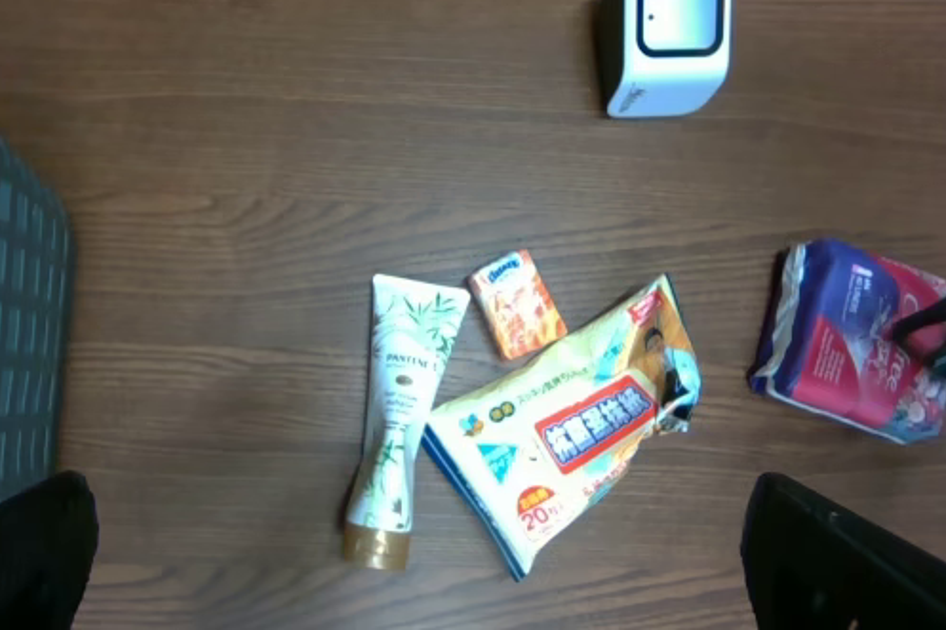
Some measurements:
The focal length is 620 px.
* **the orange box at (509, 288) left or right of hand:** Right.
* **the white Pantene tube at (415, 307) separation from fingertips:** 0.386 metres.
